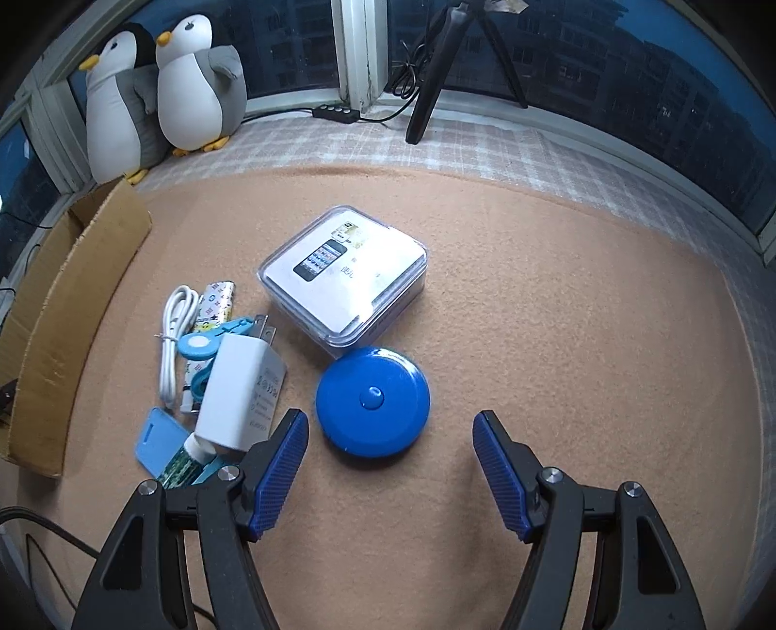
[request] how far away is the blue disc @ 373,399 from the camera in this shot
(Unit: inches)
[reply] It's about 4.9 inches away.
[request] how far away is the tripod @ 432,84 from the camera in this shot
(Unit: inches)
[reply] It's about 8.0 inches away.
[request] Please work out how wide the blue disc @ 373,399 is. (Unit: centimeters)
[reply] Best guess: 4.9 centimeters.
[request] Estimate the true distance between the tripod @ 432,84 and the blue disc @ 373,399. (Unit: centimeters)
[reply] That's roughly 27.7 centimeters.
